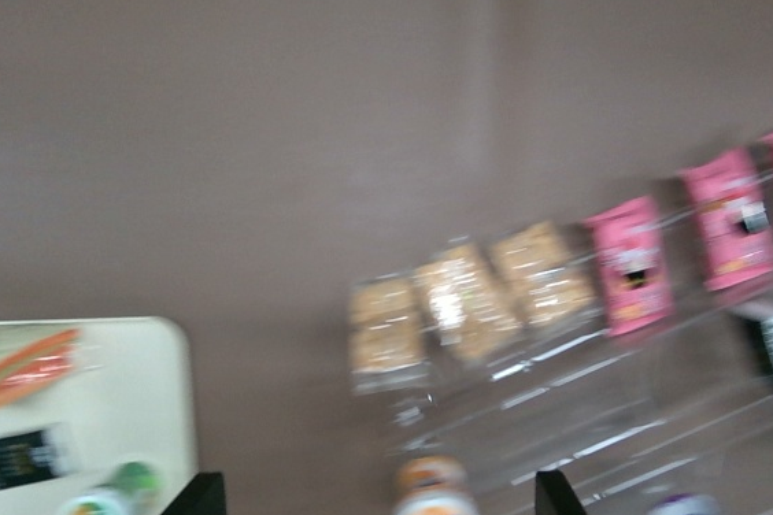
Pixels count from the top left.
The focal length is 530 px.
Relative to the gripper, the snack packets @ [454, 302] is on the right.
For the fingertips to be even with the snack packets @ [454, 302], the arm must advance 37.4 centimetres.
